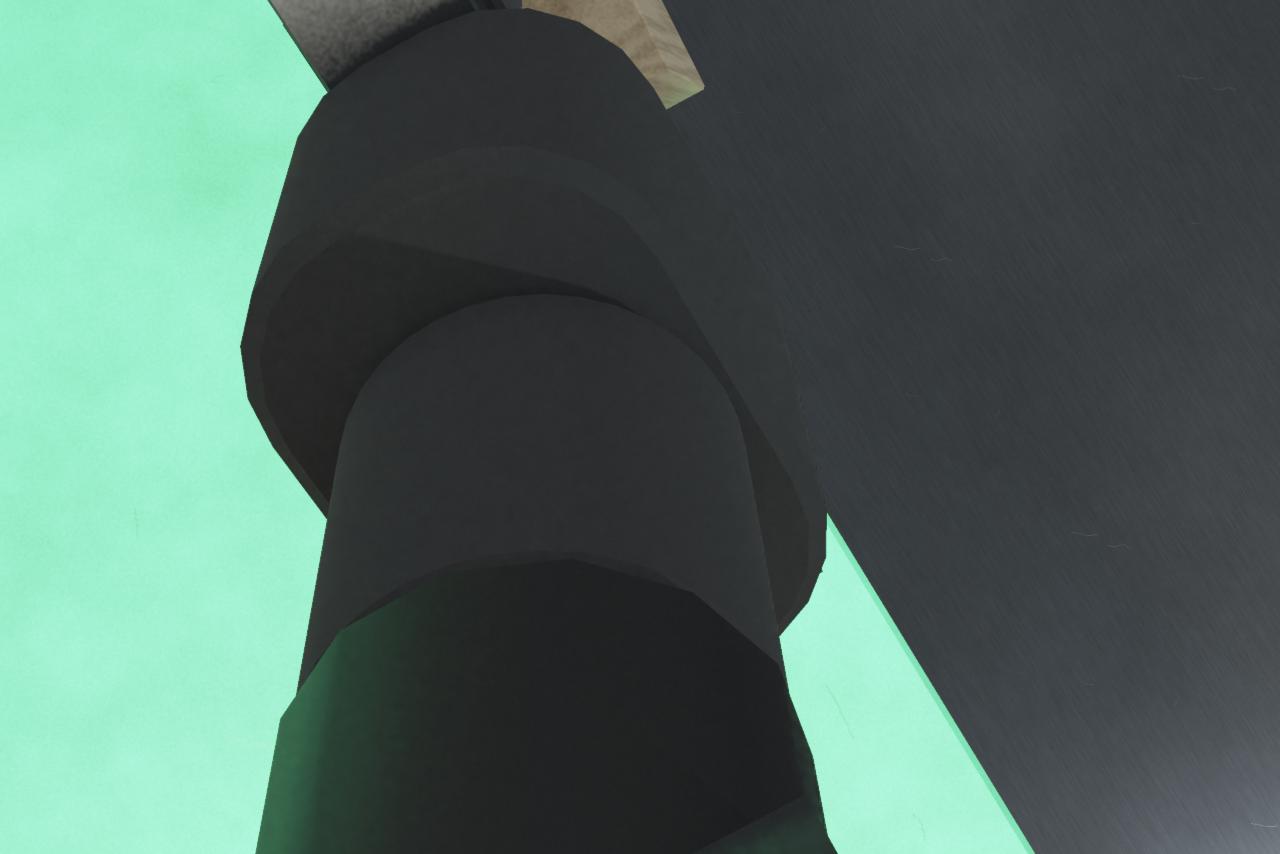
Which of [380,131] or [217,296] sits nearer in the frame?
[380,131]

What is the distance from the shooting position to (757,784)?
157 millimetres

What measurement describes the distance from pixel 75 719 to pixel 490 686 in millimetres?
472

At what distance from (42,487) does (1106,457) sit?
0.974 metres

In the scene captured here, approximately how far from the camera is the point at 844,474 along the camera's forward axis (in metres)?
1.434

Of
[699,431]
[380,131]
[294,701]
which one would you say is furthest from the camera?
[380,131]

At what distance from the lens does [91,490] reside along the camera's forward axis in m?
0.601

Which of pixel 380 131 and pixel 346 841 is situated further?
pixel 380 131

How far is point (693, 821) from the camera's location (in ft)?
0.480

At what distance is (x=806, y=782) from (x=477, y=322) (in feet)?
0.226

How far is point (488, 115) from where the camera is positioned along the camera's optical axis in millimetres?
225

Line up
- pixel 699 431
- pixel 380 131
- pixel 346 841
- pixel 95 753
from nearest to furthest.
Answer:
pixel 346 841
pixel 699 431
pixel 380 131
pixel 95 753

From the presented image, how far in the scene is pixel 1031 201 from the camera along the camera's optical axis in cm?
144.6

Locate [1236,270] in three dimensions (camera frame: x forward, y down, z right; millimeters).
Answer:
(1442, -111, 423)

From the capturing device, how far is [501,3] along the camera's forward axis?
0.880ft

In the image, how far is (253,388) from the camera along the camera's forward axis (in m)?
0.228

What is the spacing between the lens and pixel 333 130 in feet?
0.806

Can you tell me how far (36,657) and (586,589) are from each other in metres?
0.467

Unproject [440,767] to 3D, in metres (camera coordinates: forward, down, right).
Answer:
(0.149, 0.025, -0.015)

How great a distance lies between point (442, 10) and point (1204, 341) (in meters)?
1.252

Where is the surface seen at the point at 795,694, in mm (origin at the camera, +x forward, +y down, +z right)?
(597, 78, 46)

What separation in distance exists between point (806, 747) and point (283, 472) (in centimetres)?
43.9

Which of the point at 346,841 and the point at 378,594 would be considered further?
the point at 378,594
